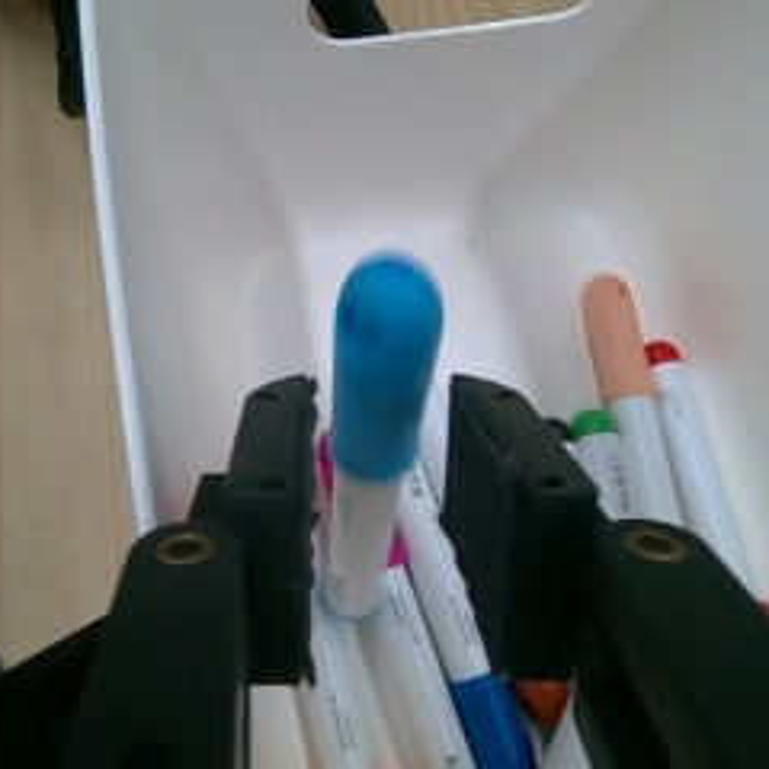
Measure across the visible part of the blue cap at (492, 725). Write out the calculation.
Real size: about 1.5 cm
Edge pixels: (465, 735), (516, 717)
Size in the image = sqrt((516 - 465)^2 + (735 - 717)^2) = 54 px
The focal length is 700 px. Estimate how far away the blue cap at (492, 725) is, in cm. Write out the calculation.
Distance = focal length * real size / size in the image = 700 * 1.5 / 54 = 19.4 cm
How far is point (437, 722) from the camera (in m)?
0.19
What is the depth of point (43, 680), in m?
0.06
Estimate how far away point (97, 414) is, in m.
0.24
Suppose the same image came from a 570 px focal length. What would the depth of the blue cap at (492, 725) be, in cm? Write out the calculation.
Distance = focal length * real size / size in the image = 570 * 1.5 / 54 = 15.8 cm
